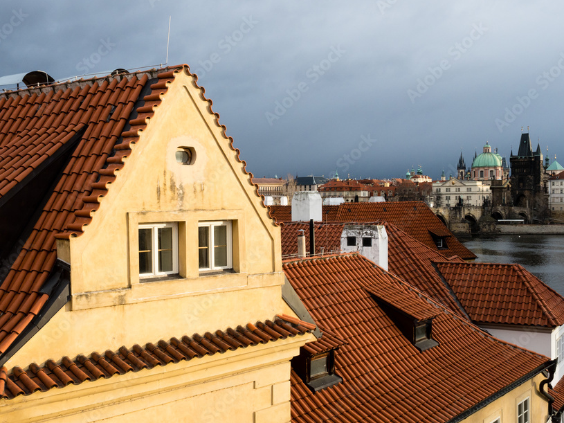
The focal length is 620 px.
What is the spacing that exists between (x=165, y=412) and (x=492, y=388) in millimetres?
8274

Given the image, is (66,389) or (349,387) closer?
(66,389)

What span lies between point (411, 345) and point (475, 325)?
5.22 meters

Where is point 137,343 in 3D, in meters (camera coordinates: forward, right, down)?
(6.48, -1.52, 1.39)

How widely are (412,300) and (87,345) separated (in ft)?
30.6

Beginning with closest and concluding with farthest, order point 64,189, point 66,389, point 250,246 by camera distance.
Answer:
point 66,389 < point 64,189 < point 250,246

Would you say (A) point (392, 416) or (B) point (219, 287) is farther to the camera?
(A) point (392, 416)

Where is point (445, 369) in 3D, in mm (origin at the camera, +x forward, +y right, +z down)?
(12776, 3321, 3213)

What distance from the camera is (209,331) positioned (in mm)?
7189

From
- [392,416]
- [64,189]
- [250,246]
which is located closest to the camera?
[64,189]

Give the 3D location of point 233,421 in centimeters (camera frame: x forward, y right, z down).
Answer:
(729, -57, 248)

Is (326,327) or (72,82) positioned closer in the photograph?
(72,82)

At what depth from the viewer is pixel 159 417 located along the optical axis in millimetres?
6549

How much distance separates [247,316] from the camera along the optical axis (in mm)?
7688

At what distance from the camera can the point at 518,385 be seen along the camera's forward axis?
13887mm

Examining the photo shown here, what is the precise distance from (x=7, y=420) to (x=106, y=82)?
4383 mm

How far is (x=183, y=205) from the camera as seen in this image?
7.10 meters

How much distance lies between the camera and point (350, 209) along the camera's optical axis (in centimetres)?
3541

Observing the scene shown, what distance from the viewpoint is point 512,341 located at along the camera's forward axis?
17085 mm

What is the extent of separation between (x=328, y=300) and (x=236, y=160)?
5608 mm

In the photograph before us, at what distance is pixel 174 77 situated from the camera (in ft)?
22.8

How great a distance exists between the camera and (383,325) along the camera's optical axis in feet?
42.4

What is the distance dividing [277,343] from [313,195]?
16842 mm
